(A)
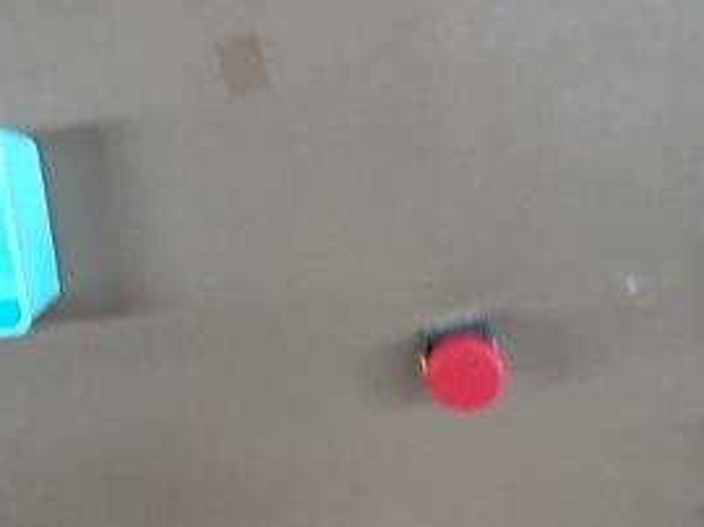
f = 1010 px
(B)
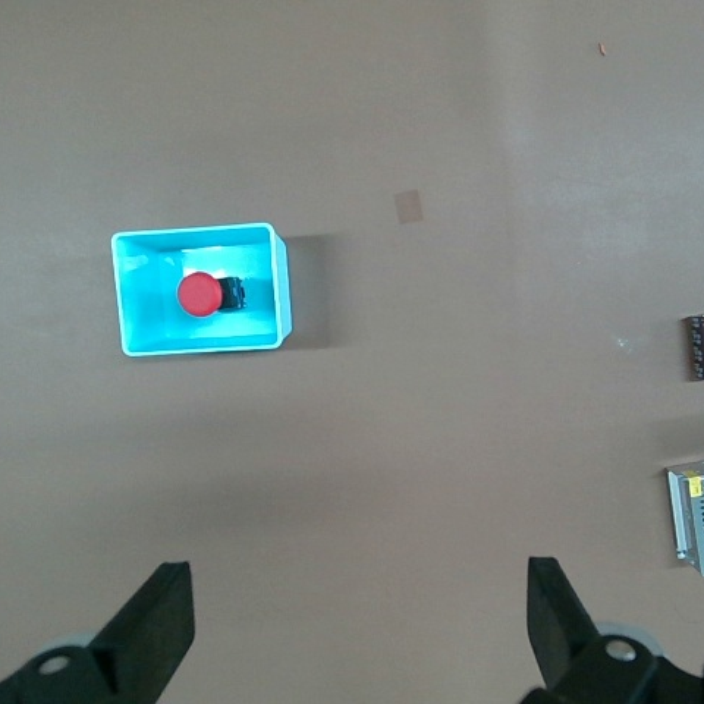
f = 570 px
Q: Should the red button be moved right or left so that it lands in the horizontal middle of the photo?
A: Right.
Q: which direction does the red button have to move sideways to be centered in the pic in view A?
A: Left.
